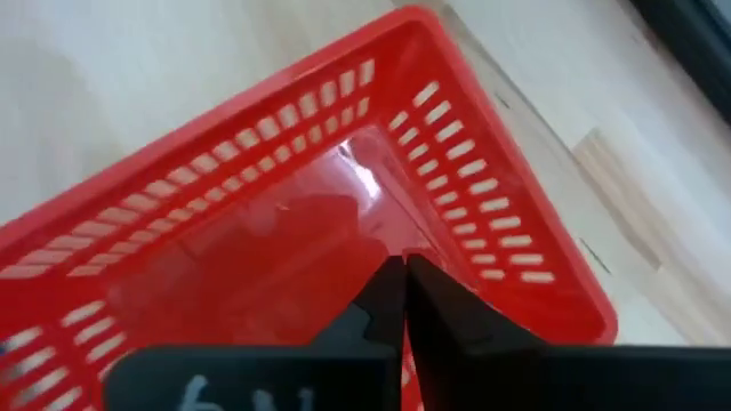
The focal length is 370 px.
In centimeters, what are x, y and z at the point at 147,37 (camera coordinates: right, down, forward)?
(-9.5, -7.4, 15.9)

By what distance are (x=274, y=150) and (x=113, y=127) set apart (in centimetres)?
7.3

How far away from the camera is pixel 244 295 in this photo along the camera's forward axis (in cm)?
16.0

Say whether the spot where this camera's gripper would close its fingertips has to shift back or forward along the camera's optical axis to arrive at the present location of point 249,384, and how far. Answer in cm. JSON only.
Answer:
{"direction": "back", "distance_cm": 7.3}

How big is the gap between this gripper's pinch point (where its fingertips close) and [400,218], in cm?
6.7

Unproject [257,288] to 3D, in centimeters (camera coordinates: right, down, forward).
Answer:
(-4.8, 3.5, 16.1)

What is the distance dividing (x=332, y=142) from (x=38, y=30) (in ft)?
0.425

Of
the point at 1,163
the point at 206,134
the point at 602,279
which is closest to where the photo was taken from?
the point at 206,134

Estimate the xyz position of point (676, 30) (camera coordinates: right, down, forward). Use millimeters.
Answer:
(194, -111, 229)

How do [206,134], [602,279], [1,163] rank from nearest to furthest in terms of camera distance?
[206,134] → [1,163] → [602,279]

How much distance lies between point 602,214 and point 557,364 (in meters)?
0.227

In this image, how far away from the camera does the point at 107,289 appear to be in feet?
0.487

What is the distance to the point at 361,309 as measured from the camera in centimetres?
7.0

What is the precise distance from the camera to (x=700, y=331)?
8.91 inches

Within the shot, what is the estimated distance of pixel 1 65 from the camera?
5.85 inches

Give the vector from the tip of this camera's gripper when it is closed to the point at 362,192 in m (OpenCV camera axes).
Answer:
(-0.013, -0.025, 0.063)

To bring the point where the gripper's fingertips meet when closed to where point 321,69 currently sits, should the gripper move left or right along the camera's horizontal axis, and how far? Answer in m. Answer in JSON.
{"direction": "left", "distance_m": 0.023}

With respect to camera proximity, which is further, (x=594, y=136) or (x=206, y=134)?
(x=594, y=136)

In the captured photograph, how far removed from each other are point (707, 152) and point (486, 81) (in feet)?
0.507

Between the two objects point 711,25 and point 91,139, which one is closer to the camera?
point 91,139

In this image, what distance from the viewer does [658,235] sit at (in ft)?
0.745

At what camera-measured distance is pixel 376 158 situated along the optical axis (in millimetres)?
174

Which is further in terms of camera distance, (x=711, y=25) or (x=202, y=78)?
(x=711, y=25)

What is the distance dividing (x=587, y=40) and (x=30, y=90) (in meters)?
0.293

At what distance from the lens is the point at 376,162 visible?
6.84 inches

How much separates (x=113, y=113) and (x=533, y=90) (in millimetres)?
221

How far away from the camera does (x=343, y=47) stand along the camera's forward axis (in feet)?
0.340
